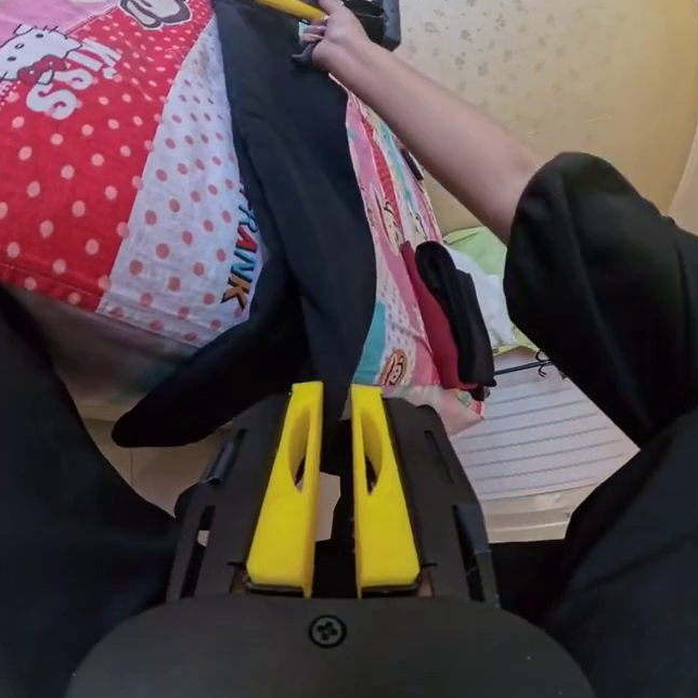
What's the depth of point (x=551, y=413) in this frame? 210 cm
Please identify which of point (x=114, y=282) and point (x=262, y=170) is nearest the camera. point (x=114, y=282)
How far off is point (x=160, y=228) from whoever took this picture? 17 cm
